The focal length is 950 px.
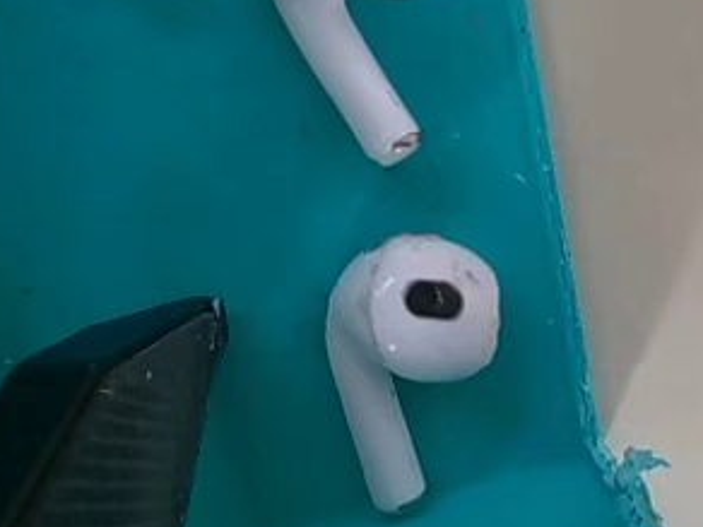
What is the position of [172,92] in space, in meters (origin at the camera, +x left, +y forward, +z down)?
(0.019, 0.105, -0.018)

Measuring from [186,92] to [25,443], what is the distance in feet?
0.15

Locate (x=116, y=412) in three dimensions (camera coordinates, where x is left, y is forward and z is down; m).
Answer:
(0.018, 0.076, 0.011)

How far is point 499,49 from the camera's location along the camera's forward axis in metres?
0.11

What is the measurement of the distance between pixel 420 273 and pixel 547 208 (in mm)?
21

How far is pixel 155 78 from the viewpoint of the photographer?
0.10 m

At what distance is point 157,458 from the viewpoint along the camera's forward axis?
8.5 centimetres

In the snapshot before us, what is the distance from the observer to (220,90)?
4.12 inches

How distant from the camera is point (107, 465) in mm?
74

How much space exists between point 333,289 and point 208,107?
2.4 cm

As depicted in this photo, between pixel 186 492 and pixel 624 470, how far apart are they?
0.161ft

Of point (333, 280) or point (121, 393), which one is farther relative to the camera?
point (333, 280)

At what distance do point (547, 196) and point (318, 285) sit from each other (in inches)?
1.12

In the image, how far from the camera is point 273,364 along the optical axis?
11.0 centimetres

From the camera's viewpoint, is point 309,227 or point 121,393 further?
point 309,227

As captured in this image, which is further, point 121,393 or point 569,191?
point 569,191

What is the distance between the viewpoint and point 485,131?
107 millimetres

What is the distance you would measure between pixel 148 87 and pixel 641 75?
0.06 meters

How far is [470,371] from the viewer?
103 millimetres

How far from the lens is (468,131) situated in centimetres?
10.7

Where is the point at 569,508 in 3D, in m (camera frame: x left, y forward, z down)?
(-0.024, 0.103, 0.027)
